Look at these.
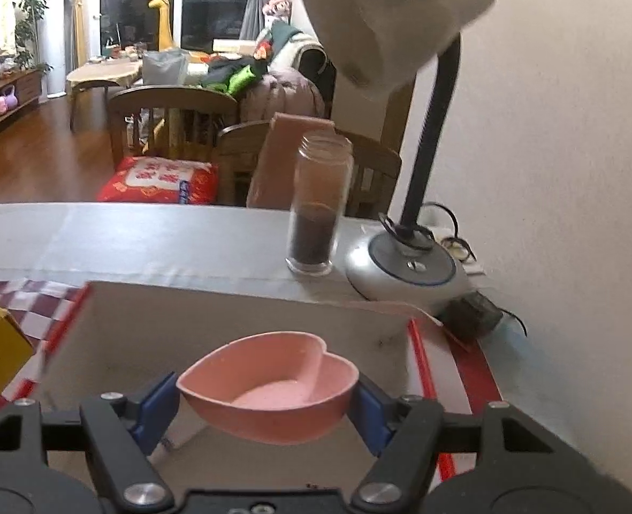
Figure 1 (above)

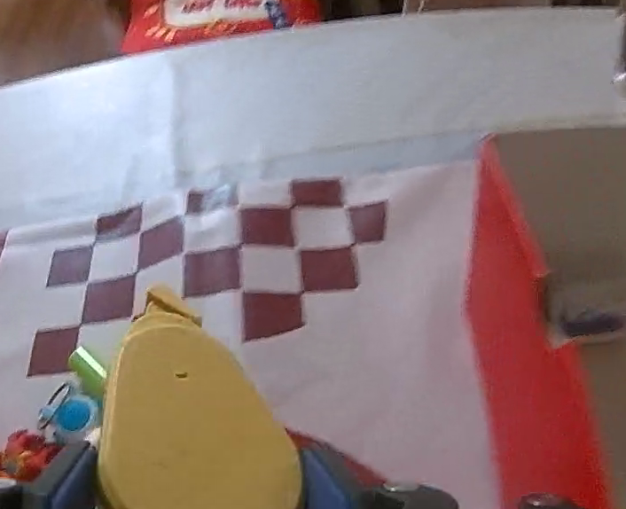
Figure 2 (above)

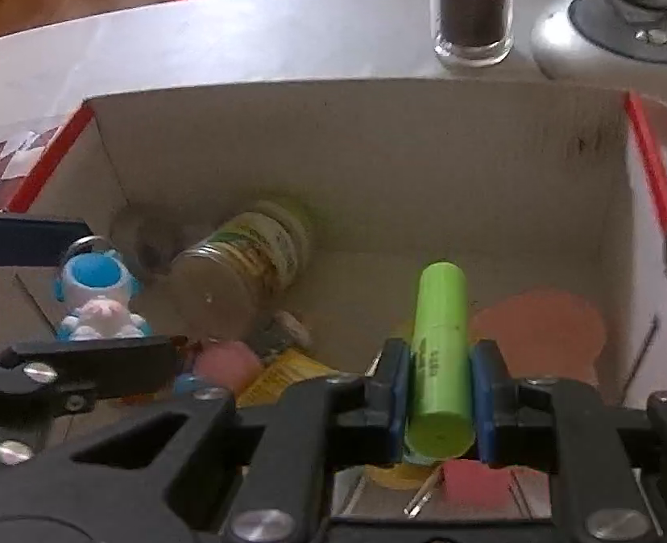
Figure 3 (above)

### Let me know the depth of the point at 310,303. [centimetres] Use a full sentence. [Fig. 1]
The distance between the lens and the point at 310,303 is 32 cm.

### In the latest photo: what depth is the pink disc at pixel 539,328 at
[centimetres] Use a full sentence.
The depth of the pink disc at pixel 539,328 is 26 cm.

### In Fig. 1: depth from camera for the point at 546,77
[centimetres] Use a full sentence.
The estimated depth of the point at 546,77 from the camera is 50 cm.

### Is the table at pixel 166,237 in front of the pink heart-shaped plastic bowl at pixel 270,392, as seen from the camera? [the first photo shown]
No

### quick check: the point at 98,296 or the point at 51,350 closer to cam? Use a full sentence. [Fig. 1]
Between the point at 98,296 and the point at 51,350, the one more in the foreground is the point at 51,350.

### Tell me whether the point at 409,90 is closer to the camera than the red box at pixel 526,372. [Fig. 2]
No

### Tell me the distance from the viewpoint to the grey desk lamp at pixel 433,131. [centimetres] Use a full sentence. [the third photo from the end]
The estimated depth of the grey desk lamp at pixel 433,131 from the camera is 47 cm.

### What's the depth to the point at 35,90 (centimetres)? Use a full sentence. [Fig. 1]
The point at 35,90 appears at a camera distance of 324 cm.

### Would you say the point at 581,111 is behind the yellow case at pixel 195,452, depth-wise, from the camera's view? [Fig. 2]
Yes

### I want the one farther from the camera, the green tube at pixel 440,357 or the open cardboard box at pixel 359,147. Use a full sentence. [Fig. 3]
Of the two, the green tube at pixel 440,357 and the open cardboard box at pixel 359,147, the farther is the open cardboard box.

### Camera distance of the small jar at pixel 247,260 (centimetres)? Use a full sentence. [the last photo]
The camera sees the small jar at pixel 247,260 at a depth of 27 cm.

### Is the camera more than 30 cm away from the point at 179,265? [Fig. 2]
Yes

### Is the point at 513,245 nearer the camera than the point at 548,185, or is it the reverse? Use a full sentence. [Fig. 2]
Comparing how far the point at 513,245 and the point at 548,185 are from the camera, the nearer is the point at 513,245.

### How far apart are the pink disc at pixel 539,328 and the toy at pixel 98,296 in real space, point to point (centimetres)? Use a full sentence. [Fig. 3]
The direct distance between the pink disc at pixel 539,328 and the toy at pixel 98,296 works out to 19 cm.

